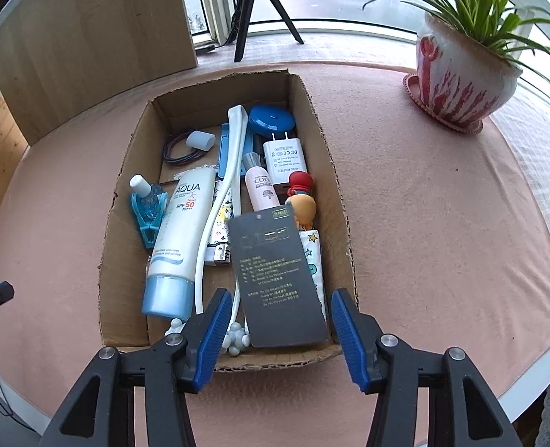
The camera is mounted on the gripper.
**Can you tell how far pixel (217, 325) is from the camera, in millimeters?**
90 millimeters

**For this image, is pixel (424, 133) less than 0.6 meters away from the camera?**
yep

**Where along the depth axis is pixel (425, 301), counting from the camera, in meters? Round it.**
0.17 meters

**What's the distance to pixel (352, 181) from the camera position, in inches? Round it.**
9 inches

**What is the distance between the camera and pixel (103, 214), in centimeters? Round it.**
23 centimeters

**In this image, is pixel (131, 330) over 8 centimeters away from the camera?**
yep

